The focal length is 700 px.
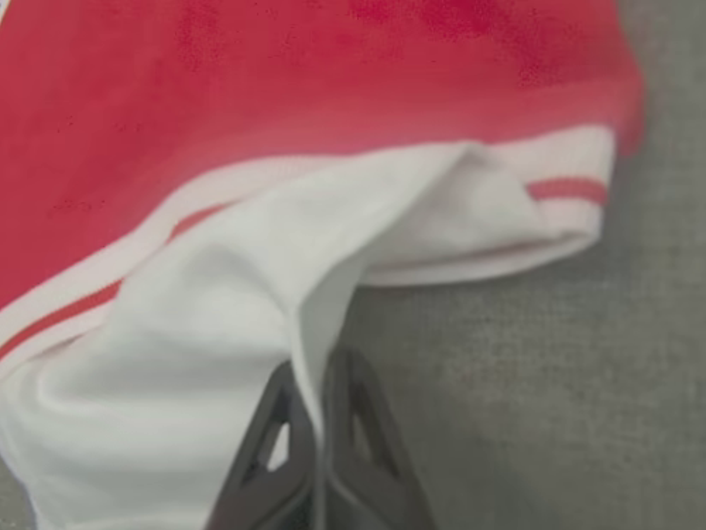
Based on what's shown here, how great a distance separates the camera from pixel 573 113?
0.112 meters

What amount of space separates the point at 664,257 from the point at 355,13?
7.1cm

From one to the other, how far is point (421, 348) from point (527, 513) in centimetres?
3.4

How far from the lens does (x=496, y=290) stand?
0.121m

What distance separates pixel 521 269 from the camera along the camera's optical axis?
0.116 metres

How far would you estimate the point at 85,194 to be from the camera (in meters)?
0.159

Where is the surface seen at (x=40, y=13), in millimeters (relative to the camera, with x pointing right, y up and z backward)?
(-79, 63, -175)

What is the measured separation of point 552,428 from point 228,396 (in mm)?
57

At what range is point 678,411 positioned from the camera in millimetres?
108

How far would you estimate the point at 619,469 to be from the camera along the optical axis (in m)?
0.111

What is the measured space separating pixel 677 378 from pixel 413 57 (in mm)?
69

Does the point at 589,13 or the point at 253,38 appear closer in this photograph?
the point at 589,13

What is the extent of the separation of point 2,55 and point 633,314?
0.541 feet

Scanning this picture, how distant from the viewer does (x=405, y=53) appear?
0.128m

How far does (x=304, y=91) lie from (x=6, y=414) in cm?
9.5

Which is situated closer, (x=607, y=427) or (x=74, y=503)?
(x=607, y=427)

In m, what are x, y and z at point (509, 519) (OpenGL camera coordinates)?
(0.027, -0.044, -0.119)

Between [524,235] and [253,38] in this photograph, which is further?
[253,38]

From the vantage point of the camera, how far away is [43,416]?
0.141m

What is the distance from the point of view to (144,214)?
145mm

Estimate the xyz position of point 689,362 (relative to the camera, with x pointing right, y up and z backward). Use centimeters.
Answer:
(5.1, -1.5, -10.8)
